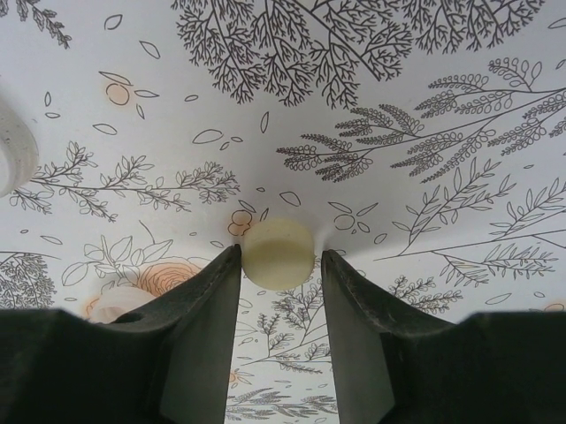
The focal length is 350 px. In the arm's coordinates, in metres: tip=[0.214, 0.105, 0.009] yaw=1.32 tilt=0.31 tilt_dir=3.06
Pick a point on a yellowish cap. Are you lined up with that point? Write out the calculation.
Yellowish cap: at (279, 253)
Where the gripper would land: (280, 255)
Error right in the picture ≈ 0.001 m
Error up in the picture ≈ 0.008 m
Picture right, in the arm's axes = (cos(yaw), sin(yaw)) = (cos(1.32), sin(1.32)) = (0.248, 0.969)
Picture up, in the arm's axes = (-sin(yaw), cos(yaw)) = (-0.969, 0.248)
Move = error right × picture right + error up × picture up = 0.001 × (0.248, 0.969) + 0.008 × (-0.969, 0.248) = (-0.008, 0.003) m
New position = tip + move = (0.214, 0.105) + (-0.008, 0.003) = (0.206, 0.108) m
Distance to move = √((-0.008)² + 0.003²) = 0.009 m
Lined up (within 0.02 m)? 0.009 < 0.02, so yes
